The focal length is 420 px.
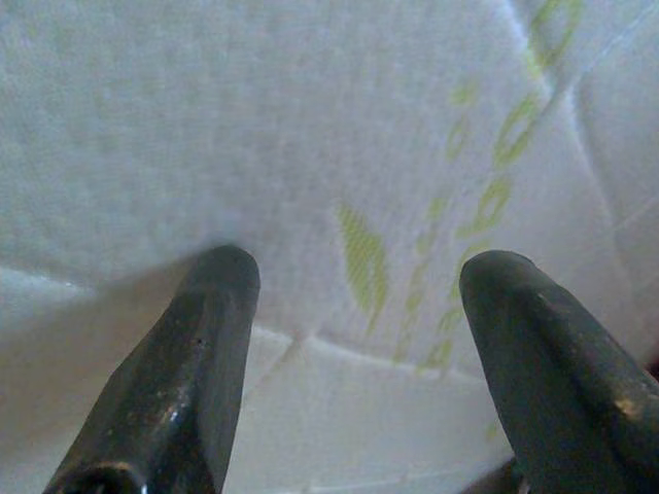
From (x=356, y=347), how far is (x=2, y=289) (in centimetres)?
11.3

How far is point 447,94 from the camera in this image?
10.9 centimetres

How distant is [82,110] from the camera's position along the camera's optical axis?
0.249 ft

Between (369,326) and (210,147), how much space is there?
94mm

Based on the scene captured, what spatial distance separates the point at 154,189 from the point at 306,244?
1.74 inches

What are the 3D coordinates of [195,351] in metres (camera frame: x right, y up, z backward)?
(-0.020, -0.015, -0.063)

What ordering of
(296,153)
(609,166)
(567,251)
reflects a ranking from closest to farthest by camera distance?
(296,153)
(609,166)
(567,251)

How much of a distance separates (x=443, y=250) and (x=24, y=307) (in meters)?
0.127

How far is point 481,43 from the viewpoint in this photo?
4.05 inches

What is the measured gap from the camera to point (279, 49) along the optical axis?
0.084m

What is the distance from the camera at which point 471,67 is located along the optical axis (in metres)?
0.106

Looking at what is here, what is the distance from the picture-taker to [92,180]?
0.083 meters

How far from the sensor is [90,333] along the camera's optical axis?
102mm

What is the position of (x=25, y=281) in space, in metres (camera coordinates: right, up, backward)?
(-0.065, -0.006, -0.088)

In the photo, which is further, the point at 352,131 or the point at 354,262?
the point at 354,262

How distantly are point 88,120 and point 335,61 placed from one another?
0.051 metres

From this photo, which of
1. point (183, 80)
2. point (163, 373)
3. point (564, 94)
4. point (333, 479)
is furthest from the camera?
point (333, 479)

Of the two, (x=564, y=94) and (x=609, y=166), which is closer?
(x=564, y=94)

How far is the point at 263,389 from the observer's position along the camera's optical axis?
151mm

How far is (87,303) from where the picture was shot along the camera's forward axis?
3.82 inches

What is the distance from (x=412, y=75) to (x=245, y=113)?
42 mm

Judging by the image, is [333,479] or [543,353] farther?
[333,479]

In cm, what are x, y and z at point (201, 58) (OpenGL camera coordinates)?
(-2.5, 3.8, -8.0)
